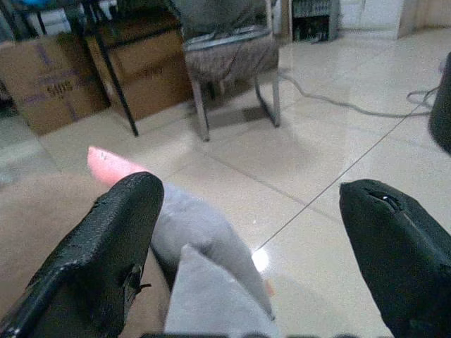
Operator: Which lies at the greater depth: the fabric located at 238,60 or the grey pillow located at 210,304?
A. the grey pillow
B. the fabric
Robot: B
